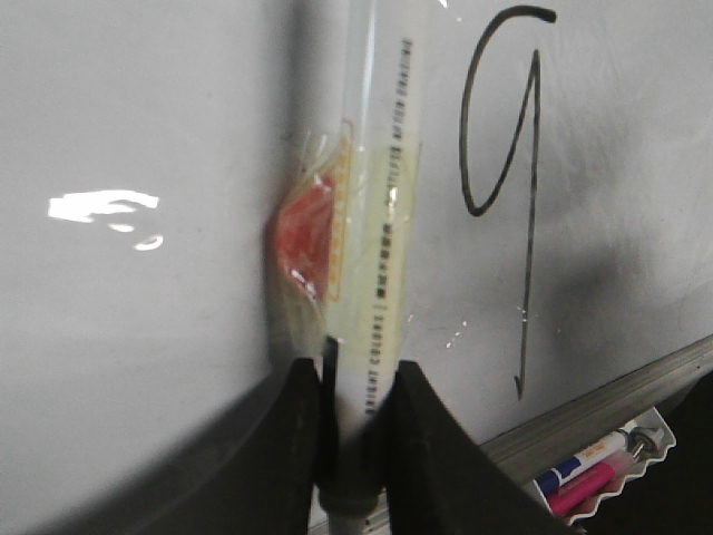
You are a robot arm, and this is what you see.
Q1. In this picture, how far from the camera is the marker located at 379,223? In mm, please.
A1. 103 millimetres

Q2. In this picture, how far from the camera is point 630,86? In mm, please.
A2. 218 millimetres

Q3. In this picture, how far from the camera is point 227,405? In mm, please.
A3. 123 millimetres

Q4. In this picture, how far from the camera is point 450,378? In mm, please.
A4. 175 millimetres

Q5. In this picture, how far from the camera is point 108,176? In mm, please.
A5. 102 millimetres

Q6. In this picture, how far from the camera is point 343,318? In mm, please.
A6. 107 millimetres

